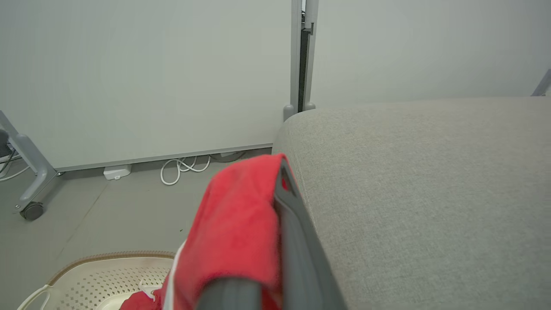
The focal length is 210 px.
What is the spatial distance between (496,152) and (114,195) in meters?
1.057

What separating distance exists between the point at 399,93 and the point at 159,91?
857 millimetres

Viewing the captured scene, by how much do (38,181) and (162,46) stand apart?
0.692 metres

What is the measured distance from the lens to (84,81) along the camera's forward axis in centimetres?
61.6

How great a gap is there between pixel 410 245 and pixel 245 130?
2.189ft

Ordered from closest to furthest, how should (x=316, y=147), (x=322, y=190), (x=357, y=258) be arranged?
1. (x=357, y=258)
2. (x=322, y=190)
3. (x=316, y=147)

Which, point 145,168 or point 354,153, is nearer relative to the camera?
point 354,153

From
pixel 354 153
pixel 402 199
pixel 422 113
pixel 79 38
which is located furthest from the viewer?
pixel 79 38

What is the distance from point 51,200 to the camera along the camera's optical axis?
0.748 metres

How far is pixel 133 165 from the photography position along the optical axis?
2.935 feet

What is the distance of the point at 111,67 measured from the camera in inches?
23.85

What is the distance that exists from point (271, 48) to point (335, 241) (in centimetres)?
59.1

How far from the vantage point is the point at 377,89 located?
0.775 meters

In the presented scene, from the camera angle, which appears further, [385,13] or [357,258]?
[385,13]

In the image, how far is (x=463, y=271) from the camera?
18.8 cm

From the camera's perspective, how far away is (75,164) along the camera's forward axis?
782 mm

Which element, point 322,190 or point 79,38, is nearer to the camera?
point 322,190

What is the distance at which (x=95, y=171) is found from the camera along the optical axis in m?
0.876

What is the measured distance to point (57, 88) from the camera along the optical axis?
61.4cm

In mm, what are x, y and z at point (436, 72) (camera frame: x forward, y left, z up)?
(759, -608, 303)

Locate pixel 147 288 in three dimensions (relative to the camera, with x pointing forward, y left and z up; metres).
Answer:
(0.474, 0.292, -0.311)

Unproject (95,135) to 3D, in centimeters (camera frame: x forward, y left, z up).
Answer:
(72.5, 63.0, 6.6)

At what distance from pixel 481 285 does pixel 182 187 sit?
0.808 m
